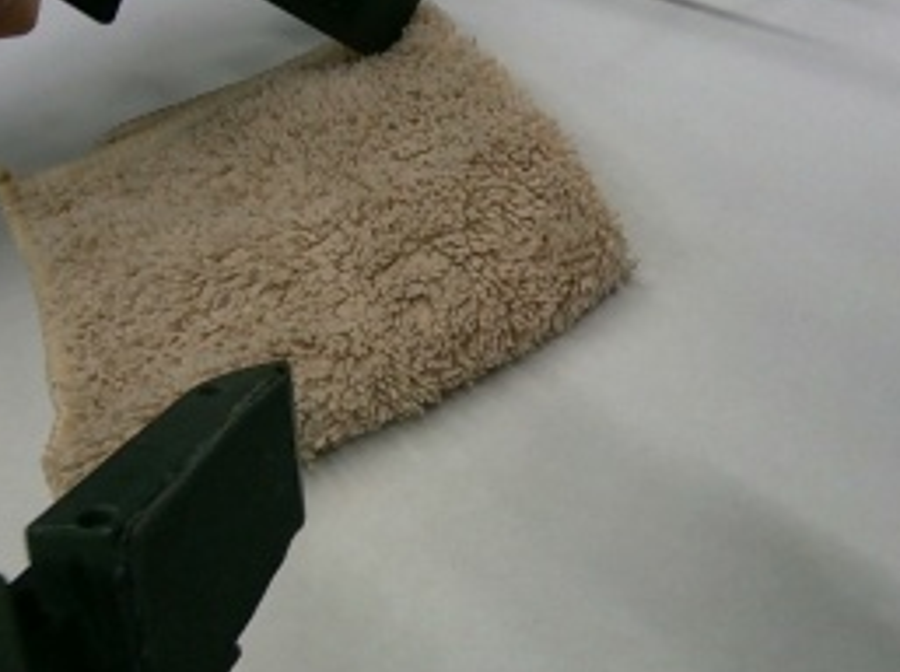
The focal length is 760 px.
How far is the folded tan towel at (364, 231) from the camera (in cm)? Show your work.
Actual size: about 12.8 cm
Endpoints: (48, 359), (571, 149)
Size in the image = sqrt((571 - 48)^2 + (359 - 149)^2) = 564 px
Depth = focal length * actual size / size in the image = 760 * 12.8 / 564 = 17.2 cm
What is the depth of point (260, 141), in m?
0.202
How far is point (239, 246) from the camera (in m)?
0.180
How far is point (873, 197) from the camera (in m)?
0.172
